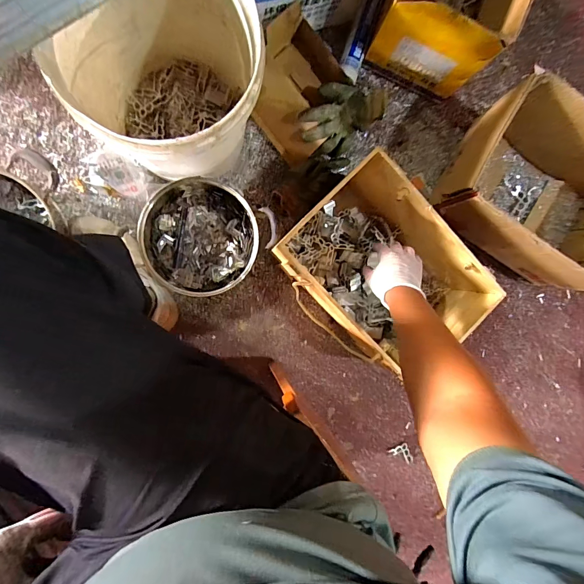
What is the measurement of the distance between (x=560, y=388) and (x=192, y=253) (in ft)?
3.247

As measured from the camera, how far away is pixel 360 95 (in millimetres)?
726

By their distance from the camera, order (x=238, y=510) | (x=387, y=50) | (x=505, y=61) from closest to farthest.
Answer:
(x=238, y=510) < (x=387, y=50) < (x=505, y=61)

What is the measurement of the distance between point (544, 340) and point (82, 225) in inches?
44.25

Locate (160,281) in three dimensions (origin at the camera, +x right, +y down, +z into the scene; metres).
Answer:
(-0.268, -0.021, 0.708)

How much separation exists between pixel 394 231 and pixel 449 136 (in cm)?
29.5

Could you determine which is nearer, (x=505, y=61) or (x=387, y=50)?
(x=387, y=50)

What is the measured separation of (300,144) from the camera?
0.753 m

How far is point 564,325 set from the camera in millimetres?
908

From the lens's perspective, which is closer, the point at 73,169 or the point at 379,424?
the point at 73,169

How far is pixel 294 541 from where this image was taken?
261 millimetres

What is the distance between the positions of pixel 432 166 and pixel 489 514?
2.609ft

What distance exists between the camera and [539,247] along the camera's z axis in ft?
2.194

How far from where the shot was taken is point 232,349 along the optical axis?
803mm

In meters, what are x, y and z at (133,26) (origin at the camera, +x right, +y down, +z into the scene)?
(-0.282, -0.472, 0.618)

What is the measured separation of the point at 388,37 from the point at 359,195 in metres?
0.310

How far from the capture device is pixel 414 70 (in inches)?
29.42

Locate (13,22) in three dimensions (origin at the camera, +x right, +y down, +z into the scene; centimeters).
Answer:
(-31.6, -30.5, 39.4)

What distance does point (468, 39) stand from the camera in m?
0.638

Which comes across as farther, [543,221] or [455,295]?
[543,221]

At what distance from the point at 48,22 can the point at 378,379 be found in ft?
2.787

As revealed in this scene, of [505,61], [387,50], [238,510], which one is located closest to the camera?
[238,510]

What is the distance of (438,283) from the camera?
0.830m
